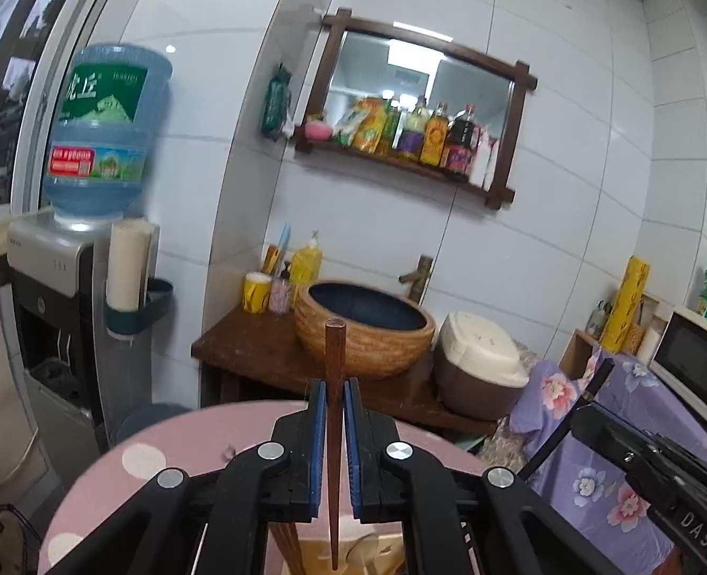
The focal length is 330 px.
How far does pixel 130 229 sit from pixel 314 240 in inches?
24.67

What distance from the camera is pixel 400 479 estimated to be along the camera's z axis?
0.228ft

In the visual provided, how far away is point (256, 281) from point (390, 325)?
0.430m

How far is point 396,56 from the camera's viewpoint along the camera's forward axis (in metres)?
0.914

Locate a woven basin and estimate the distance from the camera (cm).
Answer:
(367, 329), 70.8 cm

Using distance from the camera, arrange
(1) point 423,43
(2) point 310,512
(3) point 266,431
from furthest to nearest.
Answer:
(1) point 423,43 > (3) point 266,431 > (2) point 310,512

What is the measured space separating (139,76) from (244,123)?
0.928 feet

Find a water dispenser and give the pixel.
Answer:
(53,289)

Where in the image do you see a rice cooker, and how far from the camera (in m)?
(478,363), 0.658 m

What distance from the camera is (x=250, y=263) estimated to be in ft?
3.350

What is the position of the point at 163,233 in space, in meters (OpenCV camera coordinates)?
(-0.468, -0.140, 0.704)

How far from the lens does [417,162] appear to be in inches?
36.88

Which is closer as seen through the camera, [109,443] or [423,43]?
[109,443]

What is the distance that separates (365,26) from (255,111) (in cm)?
56.8

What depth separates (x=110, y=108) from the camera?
43.1 cm

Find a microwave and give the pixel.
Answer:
[701,358]

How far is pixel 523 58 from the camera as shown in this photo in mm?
866

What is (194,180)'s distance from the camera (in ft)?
2.192

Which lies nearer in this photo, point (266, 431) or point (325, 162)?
point (266, 431)

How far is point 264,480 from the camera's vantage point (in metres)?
0.066

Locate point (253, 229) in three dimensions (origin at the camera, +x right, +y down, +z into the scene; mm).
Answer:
(-306, -182, 960)

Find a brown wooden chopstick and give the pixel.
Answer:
[335,342]
